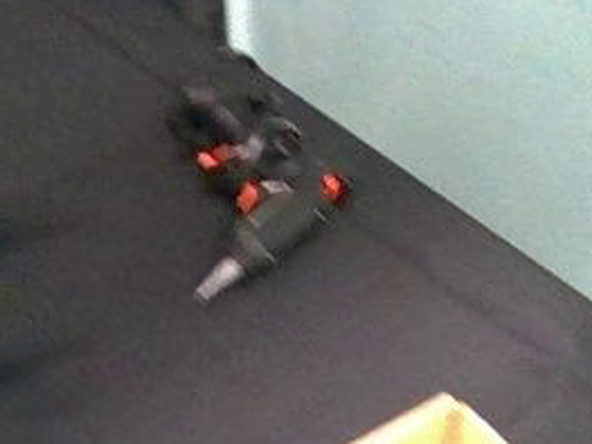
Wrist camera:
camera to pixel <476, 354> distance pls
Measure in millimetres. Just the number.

406

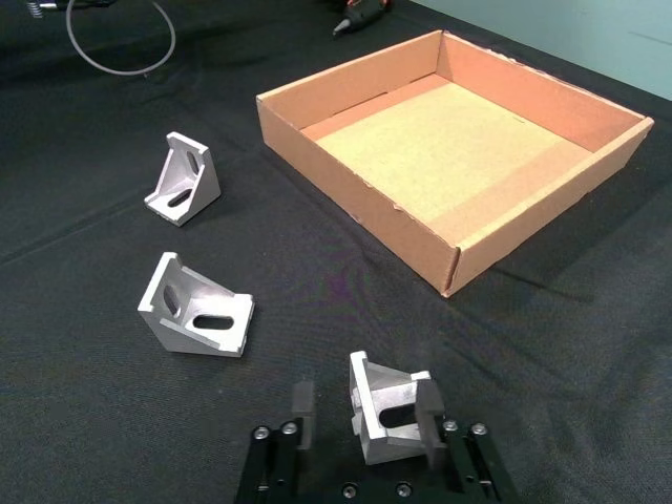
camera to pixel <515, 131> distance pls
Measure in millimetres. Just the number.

343

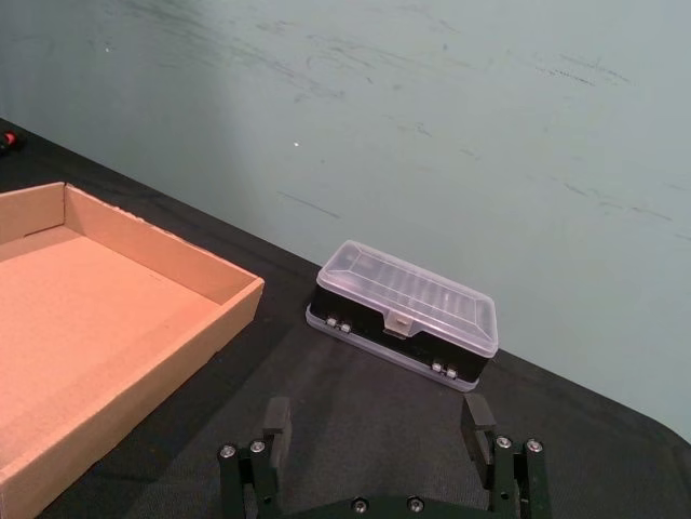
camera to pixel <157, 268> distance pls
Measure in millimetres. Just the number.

354

